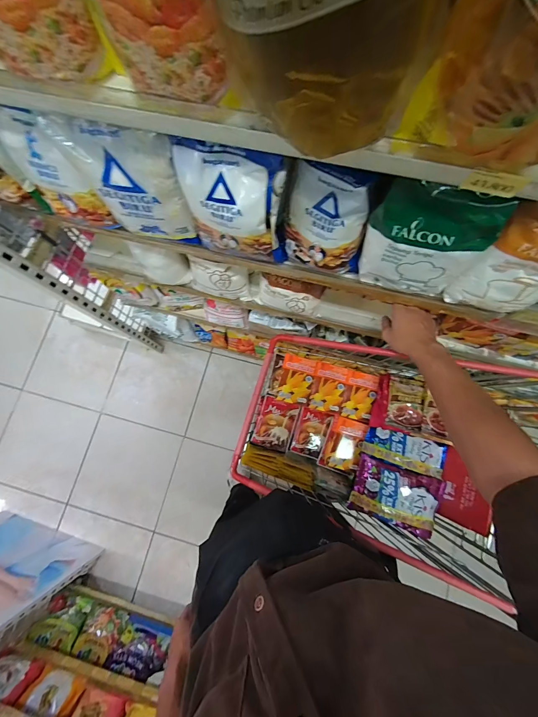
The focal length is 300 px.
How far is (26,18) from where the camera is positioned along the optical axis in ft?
0.799

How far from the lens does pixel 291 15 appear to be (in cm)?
17.4

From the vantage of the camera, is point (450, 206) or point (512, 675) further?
point (450, 206)

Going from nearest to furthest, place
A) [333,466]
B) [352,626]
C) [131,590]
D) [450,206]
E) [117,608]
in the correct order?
1. [352,626]
2. [450,206]
3. [333,466]
4. [117,608]
5. [131,590]

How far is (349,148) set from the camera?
26.3 centimetres

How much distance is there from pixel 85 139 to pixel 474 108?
0.404m

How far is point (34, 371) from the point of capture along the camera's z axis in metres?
1.528

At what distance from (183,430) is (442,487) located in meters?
1.053

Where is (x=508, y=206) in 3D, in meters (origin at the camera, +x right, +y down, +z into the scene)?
(0.252, -0.161, 0.319)

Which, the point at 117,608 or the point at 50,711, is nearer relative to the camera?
the point at 50,711

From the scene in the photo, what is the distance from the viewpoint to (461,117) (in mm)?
228

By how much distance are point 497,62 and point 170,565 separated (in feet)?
5.360

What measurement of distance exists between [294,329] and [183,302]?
1.253 ft

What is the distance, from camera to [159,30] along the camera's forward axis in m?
0.220

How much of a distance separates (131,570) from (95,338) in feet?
3.474

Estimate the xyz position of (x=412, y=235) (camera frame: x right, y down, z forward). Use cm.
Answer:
(17.9, -15.3, 37.8)

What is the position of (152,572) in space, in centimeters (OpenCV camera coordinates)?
(-49.5, 90.9, 128.7)

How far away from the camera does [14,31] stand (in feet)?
0.826

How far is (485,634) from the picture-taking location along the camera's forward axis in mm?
212

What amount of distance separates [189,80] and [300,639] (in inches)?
19.24

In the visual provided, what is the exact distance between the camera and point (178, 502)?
4.426ft

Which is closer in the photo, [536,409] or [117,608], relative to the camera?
[536,409]

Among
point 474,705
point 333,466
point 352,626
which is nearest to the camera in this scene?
point 474,705
